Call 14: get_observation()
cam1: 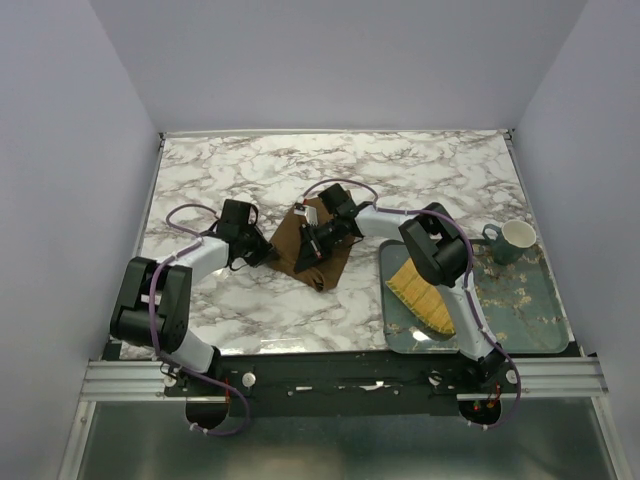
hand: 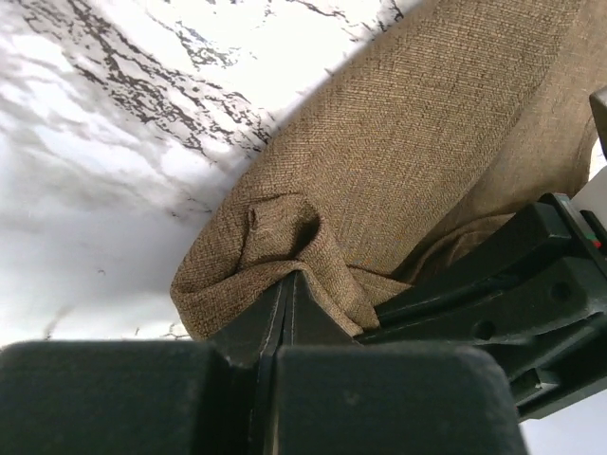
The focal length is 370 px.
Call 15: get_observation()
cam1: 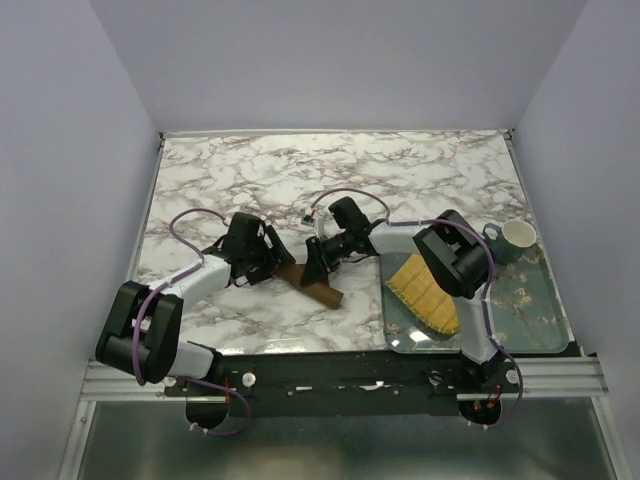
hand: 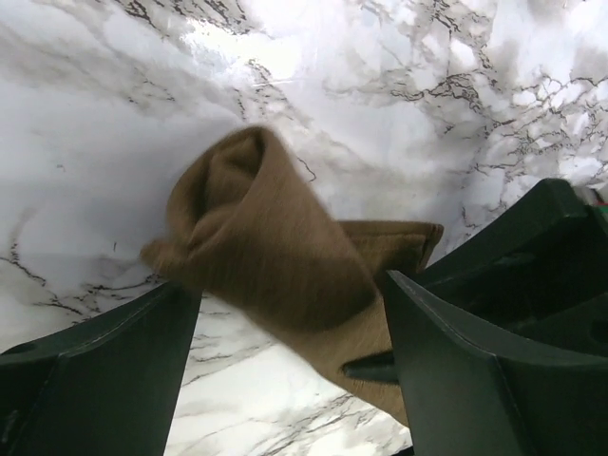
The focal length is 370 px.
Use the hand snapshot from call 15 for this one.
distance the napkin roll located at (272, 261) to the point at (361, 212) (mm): 68
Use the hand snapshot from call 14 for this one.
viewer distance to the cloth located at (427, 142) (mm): 149
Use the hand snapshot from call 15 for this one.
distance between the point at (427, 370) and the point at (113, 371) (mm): 77
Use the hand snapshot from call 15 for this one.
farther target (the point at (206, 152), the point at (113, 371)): point at (206, 152)
